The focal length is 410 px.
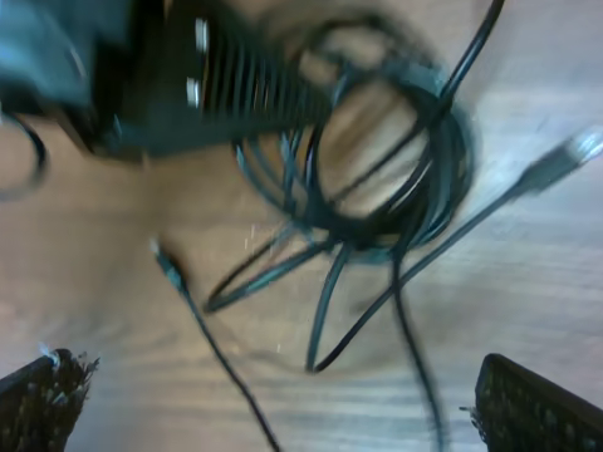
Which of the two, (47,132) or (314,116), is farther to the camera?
(47,132)

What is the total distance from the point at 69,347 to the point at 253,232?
203 millimetres

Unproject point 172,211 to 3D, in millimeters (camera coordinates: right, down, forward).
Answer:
(-98, -11, 304)

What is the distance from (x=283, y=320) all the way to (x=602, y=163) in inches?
7.79

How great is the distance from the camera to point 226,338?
285 millimetres

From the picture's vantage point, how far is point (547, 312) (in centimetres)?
21.6

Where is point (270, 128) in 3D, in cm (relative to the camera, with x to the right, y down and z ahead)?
(-1.2, -3.9, 16.2)

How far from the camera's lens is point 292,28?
0.272 m

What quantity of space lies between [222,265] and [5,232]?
0.245 metres

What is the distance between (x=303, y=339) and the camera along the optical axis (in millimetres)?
264

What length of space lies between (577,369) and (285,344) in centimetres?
16.1

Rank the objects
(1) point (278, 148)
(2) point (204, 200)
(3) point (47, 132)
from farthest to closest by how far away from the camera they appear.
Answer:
1. (3) point (47, 132)
2. (2) point (204, 200)
3. (1) point (278, 148)

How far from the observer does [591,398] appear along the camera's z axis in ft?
0.683

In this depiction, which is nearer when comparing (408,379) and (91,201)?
(408,379)

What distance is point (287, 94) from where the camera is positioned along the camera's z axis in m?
0.166

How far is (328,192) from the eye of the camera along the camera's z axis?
26.0 cm

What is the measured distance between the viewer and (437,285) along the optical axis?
0.236 metres
